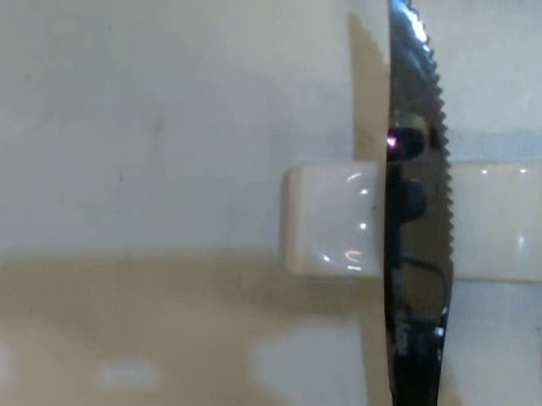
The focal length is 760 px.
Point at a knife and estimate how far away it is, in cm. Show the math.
Location: (417, 259)
Endpoints: (384, 278), (451, 278)
Size in the image = 451 - 384 = 67 px
Real size ≈ 1.7 cm
Distance = focal length * real size / size in the image = 760 * 1.7 / 67 = 19.3 cm
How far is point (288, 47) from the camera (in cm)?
21.8
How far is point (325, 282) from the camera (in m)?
0.224
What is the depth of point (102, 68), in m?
0.225
